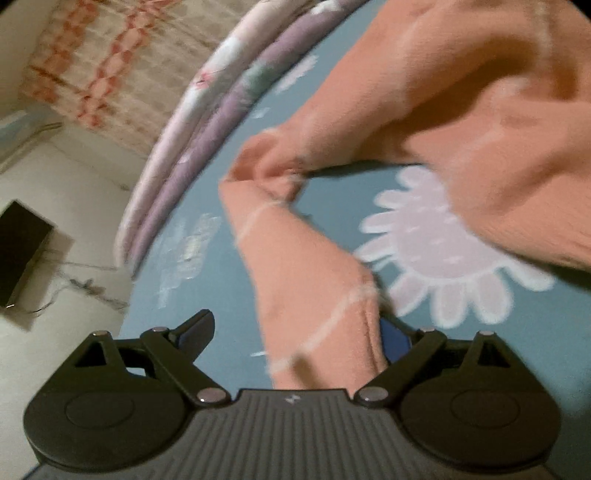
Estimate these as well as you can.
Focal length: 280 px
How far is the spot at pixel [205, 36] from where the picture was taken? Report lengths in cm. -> 156.7 cm.
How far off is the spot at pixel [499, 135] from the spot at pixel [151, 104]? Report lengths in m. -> 2.491 m.
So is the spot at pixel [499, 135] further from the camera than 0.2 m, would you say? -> No.
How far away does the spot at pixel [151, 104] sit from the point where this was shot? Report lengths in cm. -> 187.6 cm.
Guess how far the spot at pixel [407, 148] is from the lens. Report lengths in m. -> 0.177 m.
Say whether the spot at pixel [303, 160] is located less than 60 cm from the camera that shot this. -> Yes.
